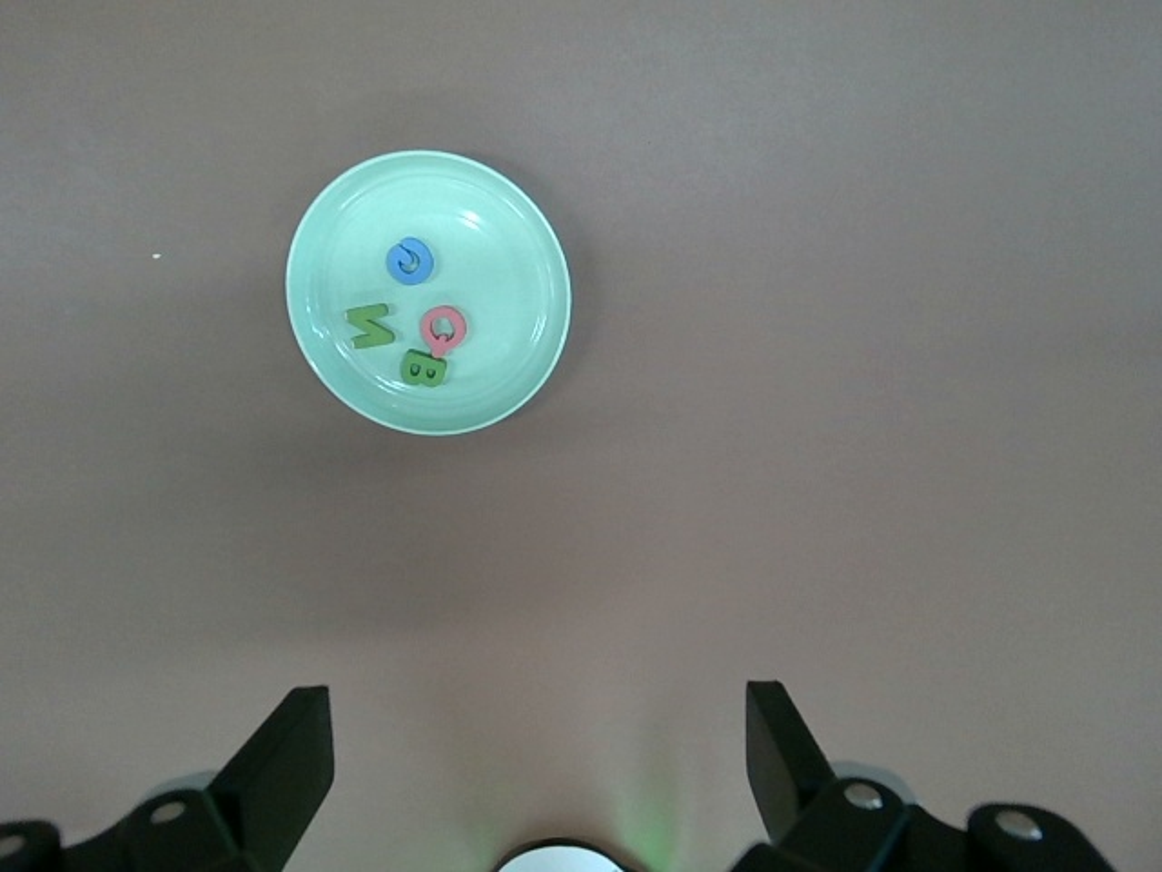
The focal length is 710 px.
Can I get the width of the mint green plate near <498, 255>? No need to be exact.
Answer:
20 cm
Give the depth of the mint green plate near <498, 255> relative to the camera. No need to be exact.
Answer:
50 cm
